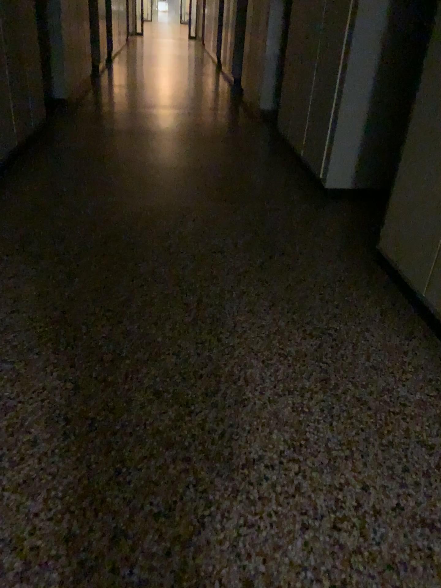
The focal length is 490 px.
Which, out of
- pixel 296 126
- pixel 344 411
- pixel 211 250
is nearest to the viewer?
pixel 344 411

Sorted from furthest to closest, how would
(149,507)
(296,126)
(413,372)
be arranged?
(296,126)
(413,372)
(149,507)

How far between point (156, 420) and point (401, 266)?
1.64 meters

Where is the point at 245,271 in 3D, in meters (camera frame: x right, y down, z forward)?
(0.15, -0.10, 2.86)

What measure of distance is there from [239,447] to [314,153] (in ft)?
10.2

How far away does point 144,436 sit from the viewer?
174 centimetres

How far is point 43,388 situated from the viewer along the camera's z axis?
1.92 meters

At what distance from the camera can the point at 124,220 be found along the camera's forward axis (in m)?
3.41

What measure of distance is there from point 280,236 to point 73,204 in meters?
1.54

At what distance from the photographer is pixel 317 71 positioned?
13.5 feet

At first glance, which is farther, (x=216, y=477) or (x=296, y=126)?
(x=296, y=126)

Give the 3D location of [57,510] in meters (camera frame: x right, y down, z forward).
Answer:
(-0.49, 0.67, 1.47)

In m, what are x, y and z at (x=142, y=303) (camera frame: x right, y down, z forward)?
(-0.39, 0.08, 2.50)

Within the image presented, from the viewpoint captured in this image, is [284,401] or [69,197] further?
[69,197]

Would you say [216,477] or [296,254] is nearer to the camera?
[216,477]

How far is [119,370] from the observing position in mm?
2051

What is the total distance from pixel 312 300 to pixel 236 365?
70 centimetres

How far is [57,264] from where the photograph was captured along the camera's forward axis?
280cm

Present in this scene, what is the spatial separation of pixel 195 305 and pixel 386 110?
2.34 m

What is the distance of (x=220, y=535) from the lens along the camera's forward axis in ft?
4.70

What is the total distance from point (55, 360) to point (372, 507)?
134 centimetres

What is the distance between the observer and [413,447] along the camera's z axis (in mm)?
1765

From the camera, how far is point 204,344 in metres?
2.24
